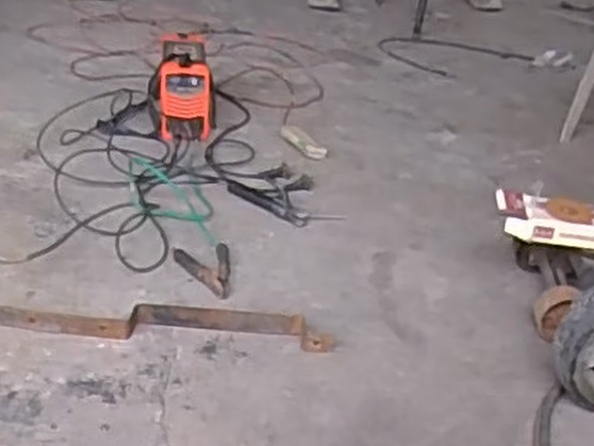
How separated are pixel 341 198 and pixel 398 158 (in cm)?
29.9

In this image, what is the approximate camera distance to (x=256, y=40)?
107.00 inches

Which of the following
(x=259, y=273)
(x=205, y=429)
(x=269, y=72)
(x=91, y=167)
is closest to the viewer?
(x=205, y=429)

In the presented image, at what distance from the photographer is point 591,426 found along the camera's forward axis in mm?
1213

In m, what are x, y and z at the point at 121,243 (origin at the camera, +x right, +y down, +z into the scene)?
(-0.315, 0.038, 1.509)

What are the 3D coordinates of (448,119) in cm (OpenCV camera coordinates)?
(42.1, -28.4, 232.4)

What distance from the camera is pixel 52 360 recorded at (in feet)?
4.035

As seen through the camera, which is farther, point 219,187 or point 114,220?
point 219,187

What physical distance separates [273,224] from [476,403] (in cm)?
60.6

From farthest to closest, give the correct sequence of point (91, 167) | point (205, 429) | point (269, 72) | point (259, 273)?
point (269, 72) > point (91, 167) > point (259, 273) > point (205, 429)

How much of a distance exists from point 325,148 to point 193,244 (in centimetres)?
58.6

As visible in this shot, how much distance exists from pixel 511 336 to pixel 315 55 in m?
1.509

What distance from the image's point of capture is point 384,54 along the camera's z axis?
2823mm

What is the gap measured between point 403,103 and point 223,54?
57.8 cm

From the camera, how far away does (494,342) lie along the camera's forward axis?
1382 mm

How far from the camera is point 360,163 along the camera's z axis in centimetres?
198.4

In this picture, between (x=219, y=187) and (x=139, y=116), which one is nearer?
(x=219, y=187)

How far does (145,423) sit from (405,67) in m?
1.838

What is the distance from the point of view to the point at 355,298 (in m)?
1.454

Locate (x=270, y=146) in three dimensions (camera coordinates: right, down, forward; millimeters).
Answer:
(-61, -179, 1986)

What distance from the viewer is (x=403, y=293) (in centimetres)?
148.5

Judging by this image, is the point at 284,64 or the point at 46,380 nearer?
the point at 46,380

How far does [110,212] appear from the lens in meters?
1.631
